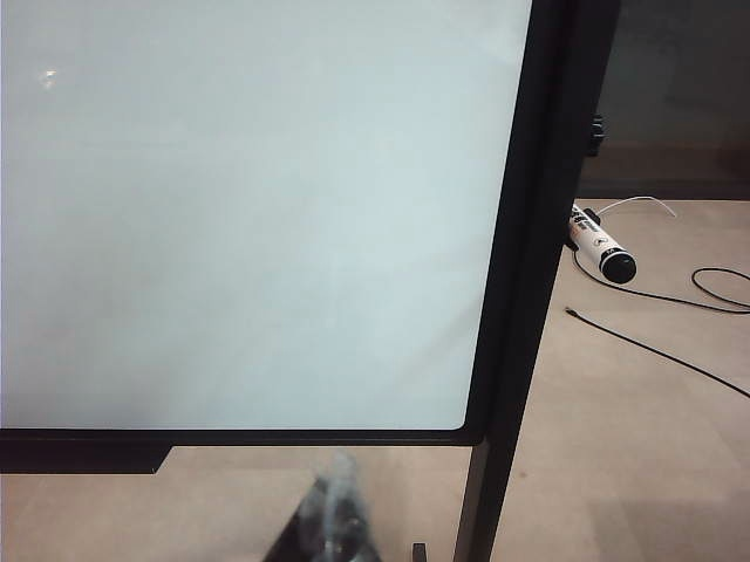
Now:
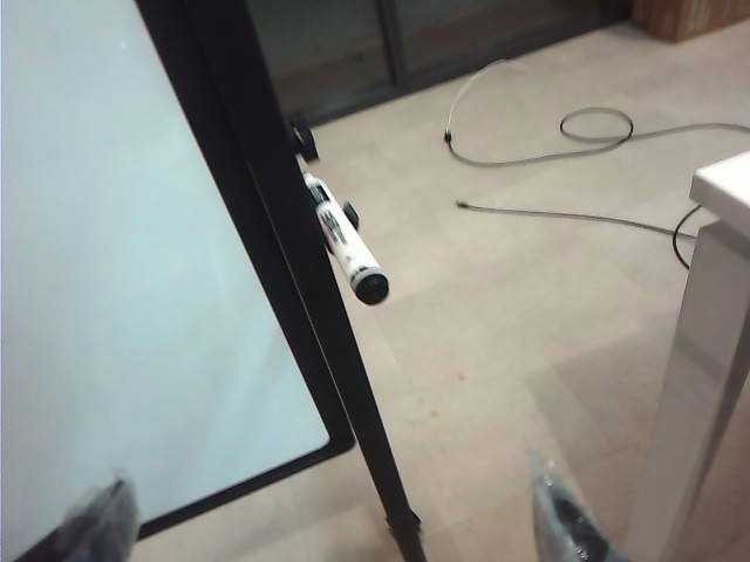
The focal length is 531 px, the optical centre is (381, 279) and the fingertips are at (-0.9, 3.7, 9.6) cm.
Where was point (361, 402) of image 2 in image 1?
[510, 406]
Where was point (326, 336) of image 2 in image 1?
[519, 321]
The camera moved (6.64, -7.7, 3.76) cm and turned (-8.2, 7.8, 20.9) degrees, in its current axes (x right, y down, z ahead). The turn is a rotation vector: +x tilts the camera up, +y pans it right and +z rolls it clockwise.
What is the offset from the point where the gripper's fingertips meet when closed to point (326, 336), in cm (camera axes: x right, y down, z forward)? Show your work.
In image 1: (519, 321)
Lens distortion: small
Corrected for the turn = (519, 321) rotated by (8.2, -7.8, -20.9) degrees = (438, 208)
Shift in y = 208 - 336 = -128 px
Pixels from centre = 208 - 279 = -71 px
Depth = (focal length * move down - pixels from centre * move ahead) / shift = (531 * (-7.7) - (-71) * 3.76) / (-128) = (-4088.7 - (-266.96)) / (-128) = -3821.74 / (-128) = 29.9 cm
Right of the camera = (x - centre x) * depth / focal length = (326 - 381) * 29.9 / 531 = -3.1 cm
Down from the camera = (y - centre y) * depth / focal length = (336 - 279) * 29.9 / 531 = 3.2 cm
Offset = (right, down, depth) - fingertips = (-3.1, 3.2, 29.9) - (-0.9, 3.7, 9.6) = (-2.2, -0.5, 20.3) cm
Between the fingers? no
